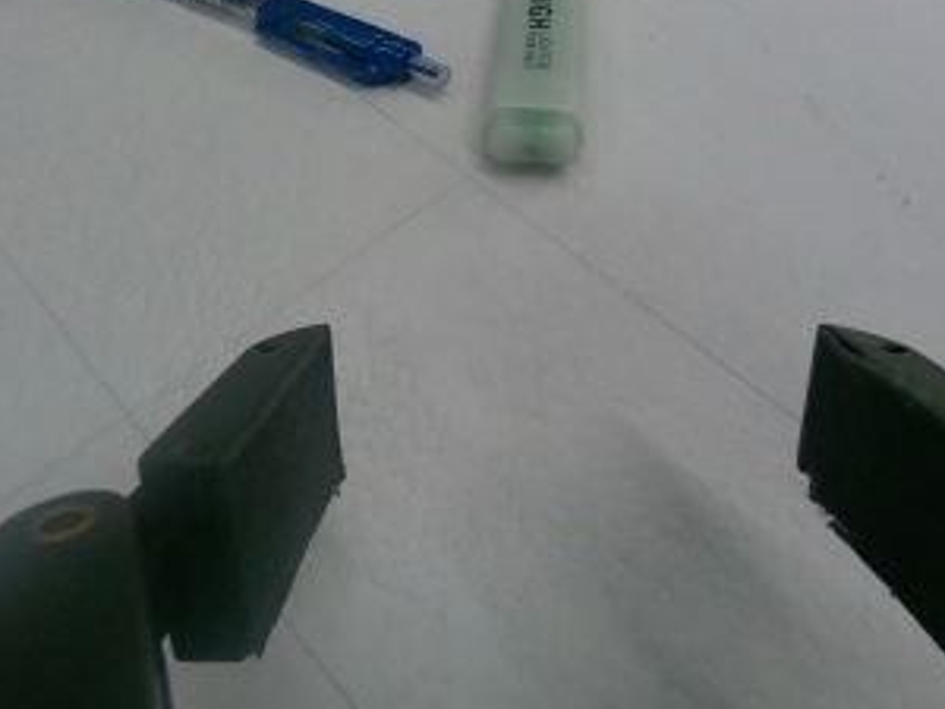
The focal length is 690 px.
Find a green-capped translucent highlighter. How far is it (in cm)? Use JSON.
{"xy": [537, 108], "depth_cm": 16.2}
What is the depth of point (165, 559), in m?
0.067
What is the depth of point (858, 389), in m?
0.084
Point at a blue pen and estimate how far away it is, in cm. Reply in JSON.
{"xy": [360, 51], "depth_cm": 18.5}
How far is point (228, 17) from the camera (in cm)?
20.4
